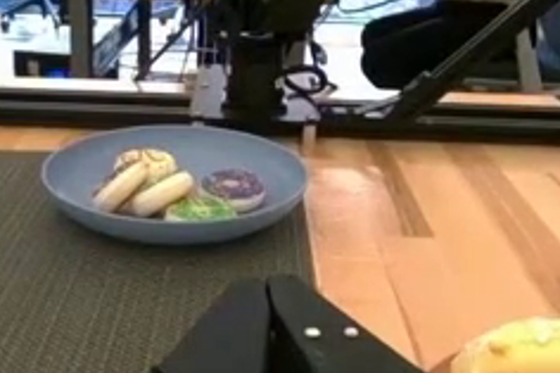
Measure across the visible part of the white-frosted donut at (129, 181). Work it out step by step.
Physical size ≈ 4.6 cm
Opposite edges: (100, 208), (143, 164)
Size in pixels = sqrt((143 - 100)^2 + (208 - 164)^2) = 62 px
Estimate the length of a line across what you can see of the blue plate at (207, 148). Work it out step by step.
Physical size ≈ 19.6 cm
Opposite edges: (43, 185), (304, 185)
Size in pixels = 304 - 43 = 261 px
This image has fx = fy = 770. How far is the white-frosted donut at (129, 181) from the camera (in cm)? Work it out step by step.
Depth = focal length * physical size / size in pixels = 770 * 4.6 / 62 = 57.1 cm
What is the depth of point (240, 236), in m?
0.532
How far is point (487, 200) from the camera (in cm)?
63.0
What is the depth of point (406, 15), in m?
2.723
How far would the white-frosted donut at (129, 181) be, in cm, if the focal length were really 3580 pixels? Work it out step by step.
Depth = focal length * physical size / size in pixels = 3580 * 4.6 / 62 = 265.6 cm
